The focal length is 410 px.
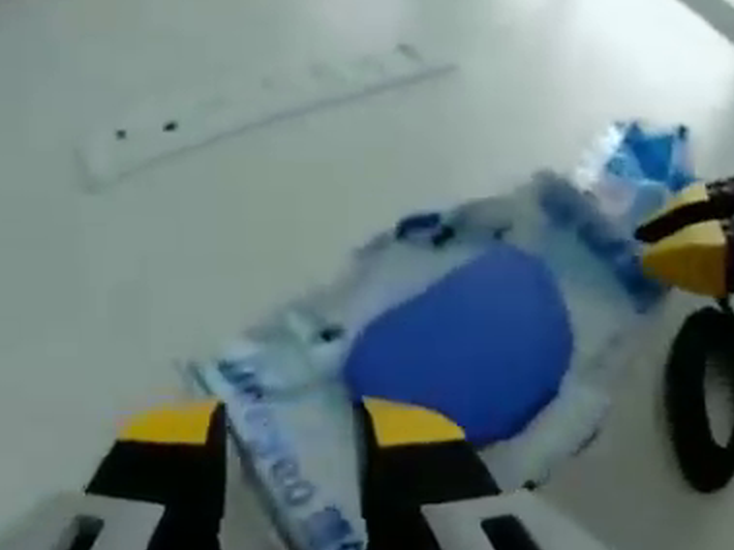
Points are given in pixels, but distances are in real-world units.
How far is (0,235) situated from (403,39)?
1.104 ft

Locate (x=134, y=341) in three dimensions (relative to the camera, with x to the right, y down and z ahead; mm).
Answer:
(-96, 31, 152)

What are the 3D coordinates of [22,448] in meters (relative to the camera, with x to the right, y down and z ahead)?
(-0.138, 0.080, 0.116)

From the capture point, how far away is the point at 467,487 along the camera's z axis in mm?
75

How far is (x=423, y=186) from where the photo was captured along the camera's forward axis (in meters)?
0.22

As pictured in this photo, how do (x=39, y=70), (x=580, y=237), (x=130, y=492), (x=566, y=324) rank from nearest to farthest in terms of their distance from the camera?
1. (x=130, y=492)
2. (x=566, y=324)
3. (x=580, y=237)
4. (x=39, y=70)

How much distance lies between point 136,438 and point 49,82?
32.3 centimetres

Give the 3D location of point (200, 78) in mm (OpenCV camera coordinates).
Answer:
(-114, -139, 249)

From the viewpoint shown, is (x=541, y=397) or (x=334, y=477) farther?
(x=541, y=397)

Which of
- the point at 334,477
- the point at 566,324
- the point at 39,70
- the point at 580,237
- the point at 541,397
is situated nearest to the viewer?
the point at 334,477

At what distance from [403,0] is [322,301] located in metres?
0.36

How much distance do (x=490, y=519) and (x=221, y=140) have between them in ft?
0.74

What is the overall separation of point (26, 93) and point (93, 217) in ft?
0.60

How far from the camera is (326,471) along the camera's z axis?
0.431 feet

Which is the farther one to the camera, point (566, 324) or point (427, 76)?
point (427, 76)

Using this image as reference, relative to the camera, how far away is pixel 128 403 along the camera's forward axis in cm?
13.9

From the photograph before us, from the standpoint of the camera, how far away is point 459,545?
58 millimetres

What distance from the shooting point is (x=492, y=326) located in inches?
6.64

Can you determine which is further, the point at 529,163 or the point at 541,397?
the point at 529,163

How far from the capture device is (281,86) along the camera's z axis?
0.832 ft

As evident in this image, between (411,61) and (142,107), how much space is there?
20.6cm

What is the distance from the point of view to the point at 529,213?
0.21m

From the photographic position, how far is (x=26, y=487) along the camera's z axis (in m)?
0.11
